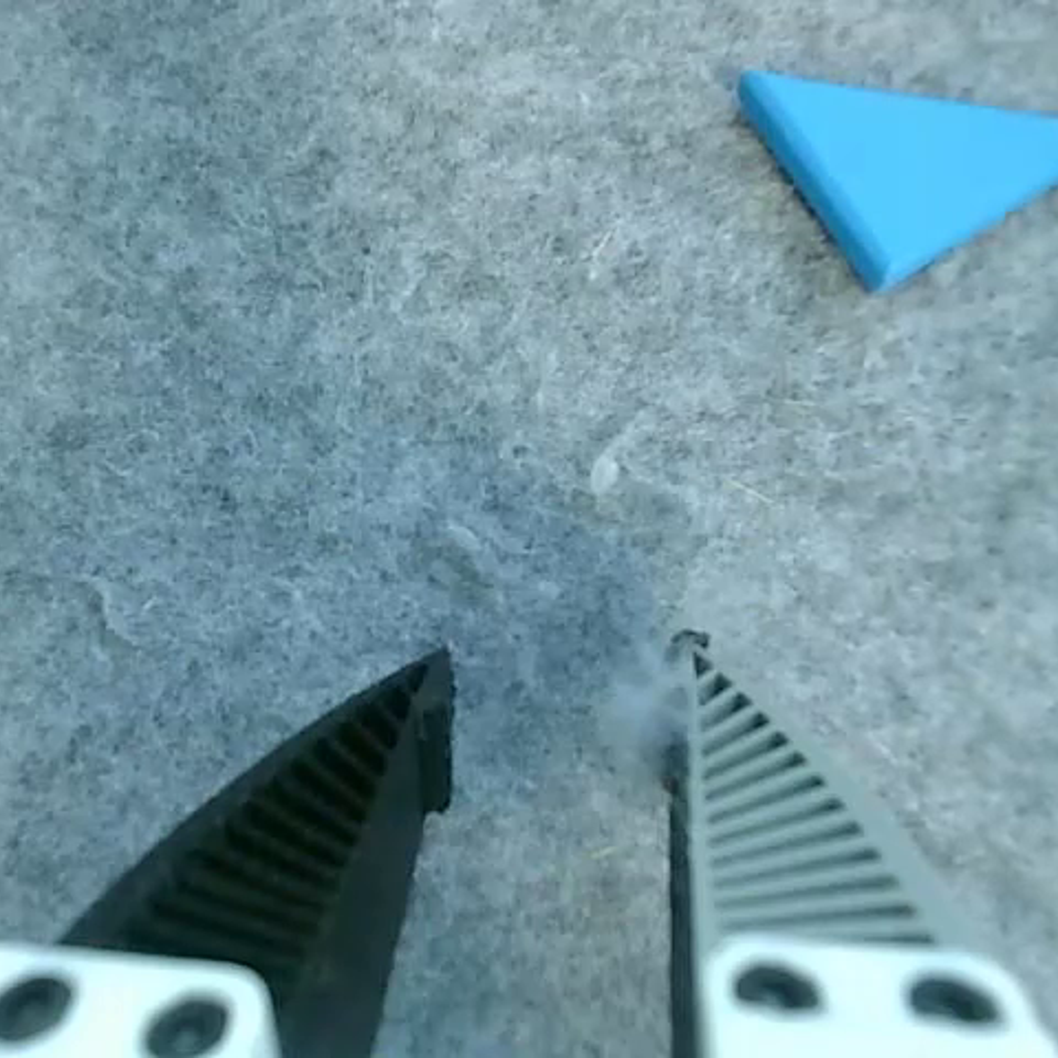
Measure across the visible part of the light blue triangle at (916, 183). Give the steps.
Physical size ≈ 2.4 cm
Opposite edges: (902, 281), (930, 98)
Size in pixels = sqrt((930 - 902)^2 + (281 - 98)^2) = 185 px
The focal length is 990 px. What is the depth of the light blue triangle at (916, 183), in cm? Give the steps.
Depth = focal length * physical size / size in pixels = 990 * 2.4 / 185 = 12.8 cm
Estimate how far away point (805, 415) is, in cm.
13.5
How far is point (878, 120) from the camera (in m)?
0.13
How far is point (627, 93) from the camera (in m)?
0.14
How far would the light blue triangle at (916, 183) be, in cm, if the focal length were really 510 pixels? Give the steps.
Depth = focal length * physical size / size in pixels = 510 * 2.4 / 185 = 6.6 cm
